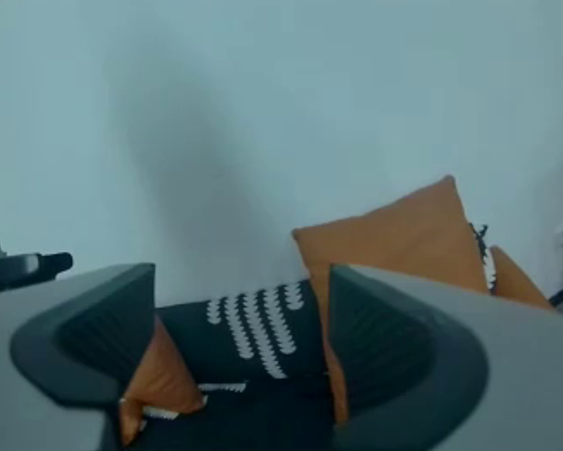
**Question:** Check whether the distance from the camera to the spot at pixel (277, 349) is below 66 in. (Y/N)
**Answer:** Y

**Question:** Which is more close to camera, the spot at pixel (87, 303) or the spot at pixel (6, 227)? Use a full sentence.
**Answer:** Weighing the spot at pixel (87, 303) against the spot at pixel (6, 227) for camera distance, the nearer is the spot at pixel (87, 303).

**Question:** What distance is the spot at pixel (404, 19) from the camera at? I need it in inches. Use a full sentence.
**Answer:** The spot at pixel (404, 19) is at a depth of 15.8 in.

